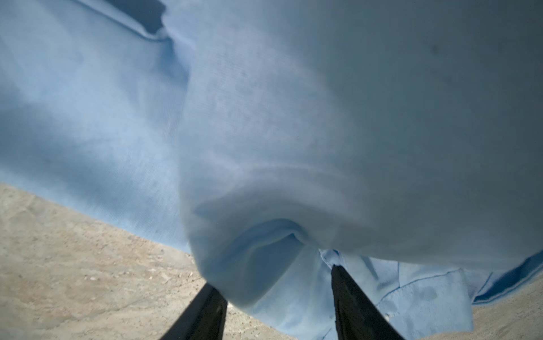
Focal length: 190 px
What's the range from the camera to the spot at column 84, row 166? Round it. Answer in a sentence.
The distance between the lens and the spot at column 84, row 166 is 8 centimeters.

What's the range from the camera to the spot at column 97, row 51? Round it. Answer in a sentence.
The distance between the lens and the spot at column 97, row 51 is 7 centimeters.

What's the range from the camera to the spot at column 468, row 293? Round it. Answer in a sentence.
The distance between the lens and the spot at column 468, row 293 is 13 centimeters.

